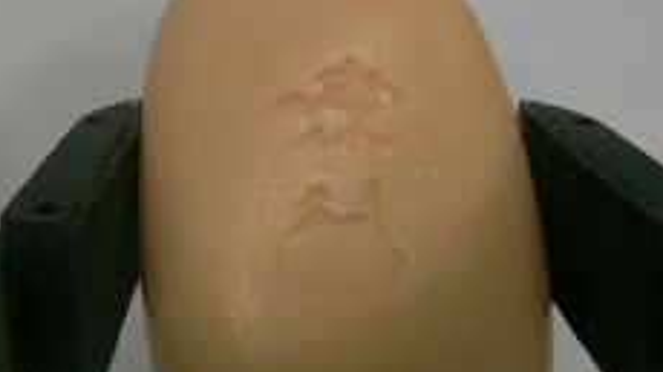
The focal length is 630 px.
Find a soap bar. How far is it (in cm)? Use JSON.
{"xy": [347, 286], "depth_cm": 7.1}
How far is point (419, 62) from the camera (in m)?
0.08
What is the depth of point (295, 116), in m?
0.08
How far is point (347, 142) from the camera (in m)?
0.08
